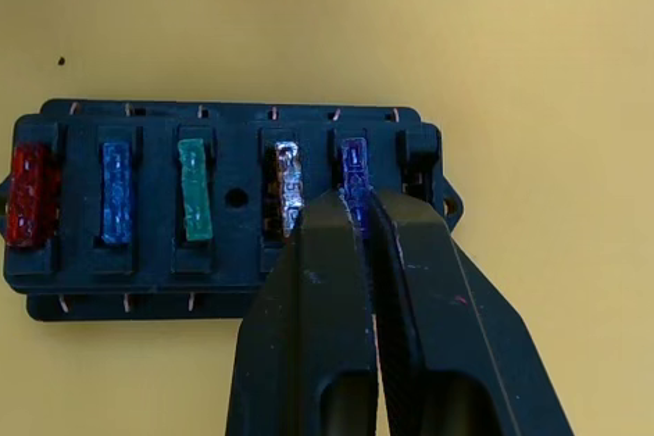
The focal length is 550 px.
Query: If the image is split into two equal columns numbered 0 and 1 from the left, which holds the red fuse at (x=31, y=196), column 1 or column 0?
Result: Column 0.
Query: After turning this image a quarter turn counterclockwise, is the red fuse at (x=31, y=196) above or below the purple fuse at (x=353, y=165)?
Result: Below.
